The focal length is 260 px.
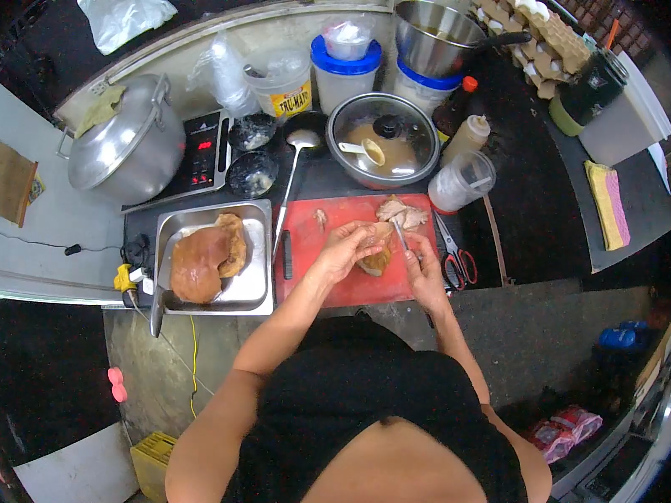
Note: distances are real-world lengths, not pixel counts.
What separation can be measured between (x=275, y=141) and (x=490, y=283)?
0.664 meters

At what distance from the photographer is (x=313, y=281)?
1.246 feet

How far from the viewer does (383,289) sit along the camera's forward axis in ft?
1.905

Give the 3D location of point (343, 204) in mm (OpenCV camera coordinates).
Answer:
(21, -115, 623)

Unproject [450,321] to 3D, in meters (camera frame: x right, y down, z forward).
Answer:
(0.181, 0.108, 0.365)

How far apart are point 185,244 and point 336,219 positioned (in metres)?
0.369

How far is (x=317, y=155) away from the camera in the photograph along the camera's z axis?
25.65 inches

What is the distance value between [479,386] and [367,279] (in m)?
0.342

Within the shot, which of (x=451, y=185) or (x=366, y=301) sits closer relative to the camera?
(x=451, y=185)

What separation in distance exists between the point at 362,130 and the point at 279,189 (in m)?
0.314

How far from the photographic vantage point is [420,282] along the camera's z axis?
37.8 centimetres

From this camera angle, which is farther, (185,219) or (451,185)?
(185,219)

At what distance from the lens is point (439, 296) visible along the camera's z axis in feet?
1.222

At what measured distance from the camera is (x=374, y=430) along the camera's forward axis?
0.195 m

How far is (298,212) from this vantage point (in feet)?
2.013

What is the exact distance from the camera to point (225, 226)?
1.968 ft

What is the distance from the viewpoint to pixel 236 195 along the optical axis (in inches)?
24.66

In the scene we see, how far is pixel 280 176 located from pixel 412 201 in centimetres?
33.0

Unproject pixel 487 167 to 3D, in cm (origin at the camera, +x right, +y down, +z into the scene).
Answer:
(33.7, -18.6, 47.5)

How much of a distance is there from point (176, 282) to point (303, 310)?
0.346 m

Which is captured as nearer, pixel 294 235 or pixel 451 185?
pixel 451 185

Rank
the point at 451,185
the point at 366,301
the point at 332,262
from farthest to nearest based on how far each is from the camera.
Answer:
the point at 366,301 > the point at 451,185 > the point at 332,262

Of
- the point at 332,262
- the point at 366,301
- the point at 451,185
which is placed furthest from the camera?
the point at 366,301
